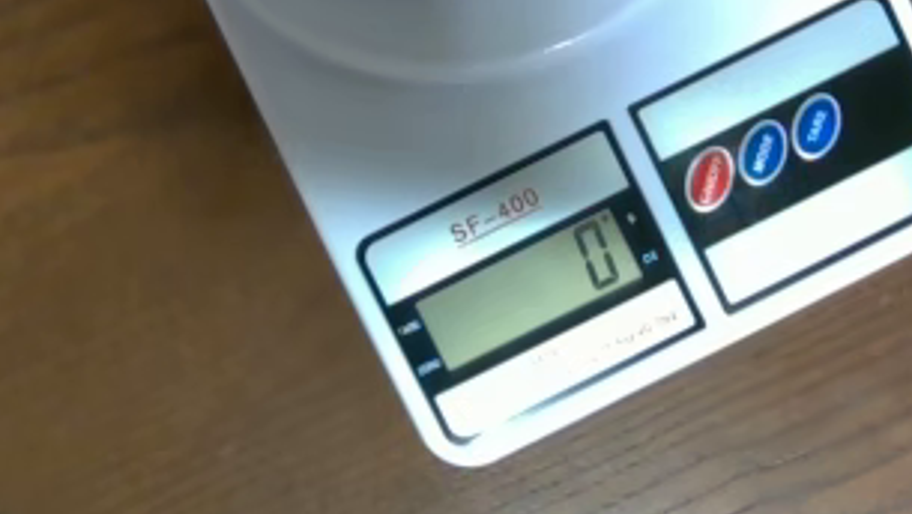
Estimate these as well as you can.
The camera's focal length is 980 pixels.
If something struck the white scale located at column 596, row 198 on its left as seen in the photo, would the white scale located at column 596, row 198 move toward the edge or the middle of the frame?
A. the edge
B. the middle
A
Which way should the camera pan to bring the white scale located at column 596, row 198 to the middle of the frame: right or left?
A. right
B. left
A
